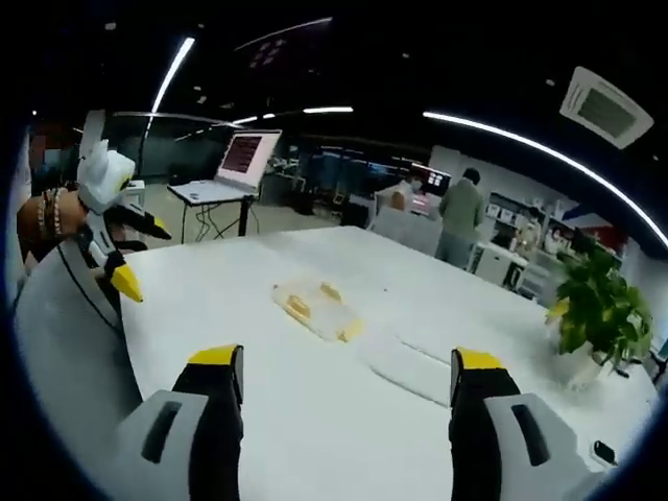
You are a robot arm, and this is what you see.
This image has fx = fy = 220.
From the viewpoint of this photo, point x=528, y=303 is 0.775 metres away.
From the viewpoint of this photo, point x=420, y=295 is 0.618 metres away.
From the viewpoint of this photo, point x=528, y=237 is 3.168 metres away.
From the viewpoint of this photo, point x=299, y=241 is 0.824 metres away.
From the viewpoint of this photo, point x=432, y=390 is 0.285 metres away.
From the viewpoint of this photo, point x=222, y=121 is 4.362 metres away.
